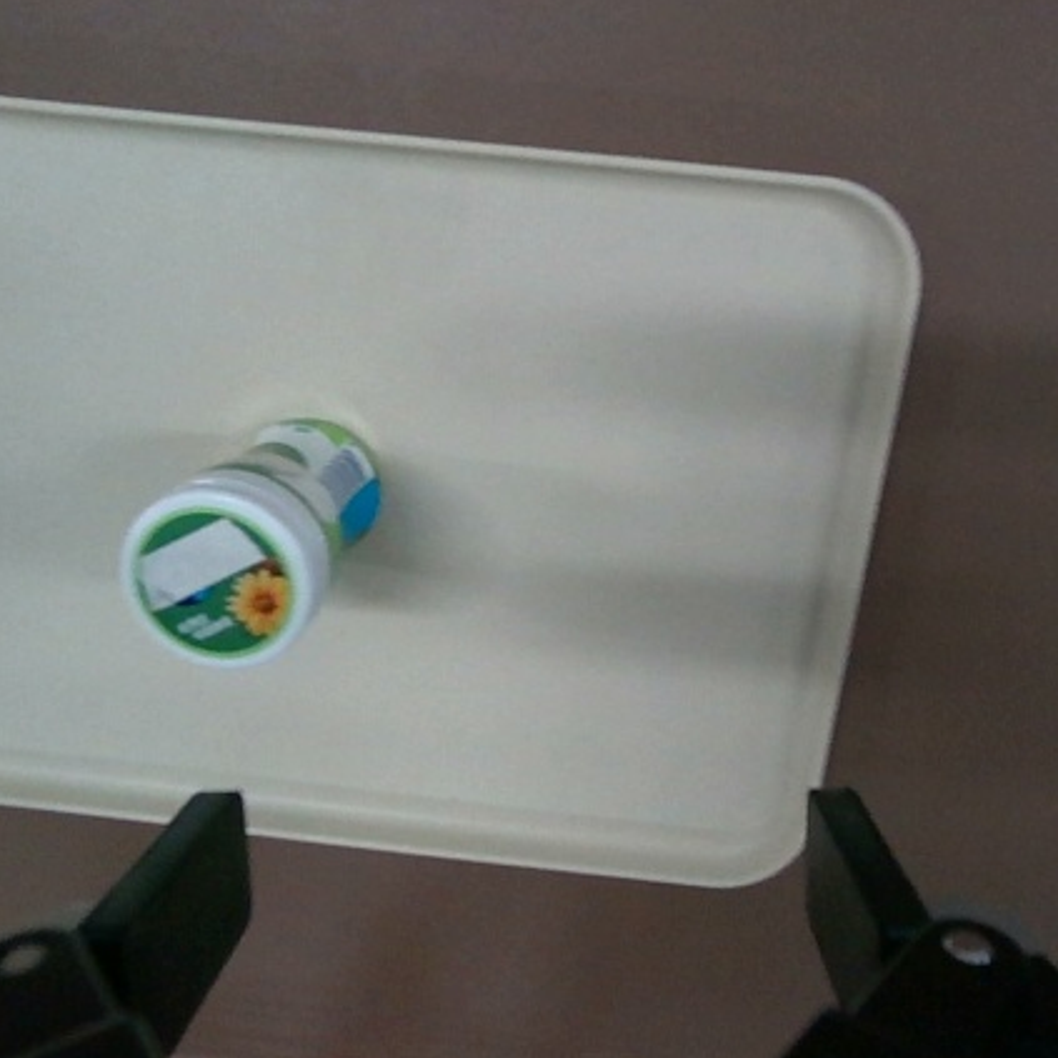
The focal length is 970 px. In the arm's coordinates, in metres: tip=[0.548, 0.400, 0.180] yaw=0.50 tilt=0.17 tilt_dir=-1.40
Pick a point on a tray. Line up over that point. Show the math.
Tray: pixel (606, 493)
Going straight down, the gripper lands at: (596, 460)
Error right in the picture: about 0.003 m
Error up in the picture: about -0.013 m
Picture right, in the arm's axes = (cos(yaw), sin(yaw)) = (cos(0.50), sin(0.50)) = (0.878, 0.479)
Picture up, in the arm's axes = (-sin(yaw), cos(yaw)) = (-0.479, 0.878)
Move = error right * picture right + error up * picture up = 0.003 * (0.878, 0.479) + (-0.013) * (-0.479, 0.878) = (0.009, -0.010) m
New position = tip + move = (0.548, 0.400) + (0.009, -0.010) = (0.557, 0.390) m
Distance to move = sqrt(0.009^2 + (-0.010)^2) = 0.013 m
Lined up before the move (within 0.02 m)? 0.013 < 0.02, so yes
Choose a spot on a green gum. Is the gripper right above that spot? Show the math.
Green gum: pixel (246, 549)
Going straight down, the gripper lands at: (596, 460)
Error right in the picture: about -0.085 m
Error up in the picture: about 0.004 m
Picture right, in the arm's axes = (cos(yaw), sin(yaw)) = (cos(0.50), sin(0.50)) = (0.878, 0.479)
Picture up, in the arm's axes = (-sin(yaw), cos(yaw)) = (-0.479, 0.878)
Move = error right * picture right + error up * picture up = -0.085 * (0.878, 0.479) + 0.004 * (-0.479, 0.878) = (-0.077, -0.037) m
New position = tip + move = (0.548, 0.400) + (-0.077, -0.037) = (0.471, 0.363) m
Distance to move = sqrt((-0.077)^2 + (-0.037)^2) = 0.085 m
Lined up (within 0.02 m)? 0.085 >= 0.02, so no
